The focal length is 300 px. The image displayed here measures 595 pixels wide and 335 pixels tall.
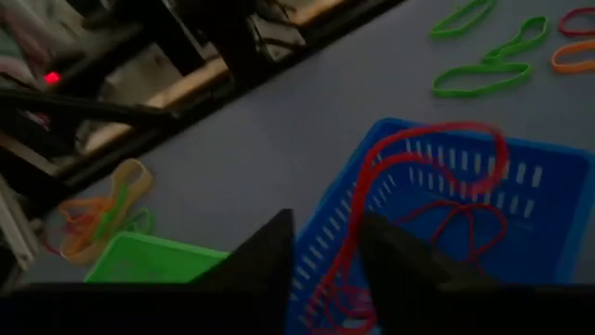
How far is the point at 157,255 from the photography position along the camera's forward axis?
23.3cm

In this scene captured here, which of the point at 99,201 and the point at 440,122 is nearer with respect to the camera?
the point at 440,122

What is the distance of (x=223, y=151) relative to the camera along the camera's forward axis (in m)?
0.363

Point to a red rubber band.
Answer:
(406, 159)

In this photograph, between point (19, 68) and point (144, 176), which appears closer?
point (144, 176)

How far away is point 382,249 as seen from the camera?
3.19 inches

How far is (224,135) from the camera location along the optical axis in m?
0.384

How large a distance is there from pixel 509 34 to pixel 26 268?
617 millimetres

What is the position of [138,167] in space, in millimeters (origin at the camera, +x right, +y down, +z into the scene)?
(-221, -1, 412)

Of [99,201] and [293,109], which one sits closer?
[293,109]

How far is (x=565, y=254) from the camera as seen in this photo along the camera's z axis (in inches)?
4.56

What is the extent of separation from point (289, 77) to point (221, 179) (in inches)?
6.59

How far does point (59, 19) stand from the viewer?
3.525 m

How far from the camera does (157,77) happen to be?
270.1 cm

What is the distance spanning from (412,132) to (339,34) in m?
0.280

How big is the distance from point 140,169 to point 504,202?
1.342ft

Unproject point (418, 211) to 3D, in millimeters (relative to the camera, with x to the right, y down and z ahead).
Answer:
(82, 30, 207)

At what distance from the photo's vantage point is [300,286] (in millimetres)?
176
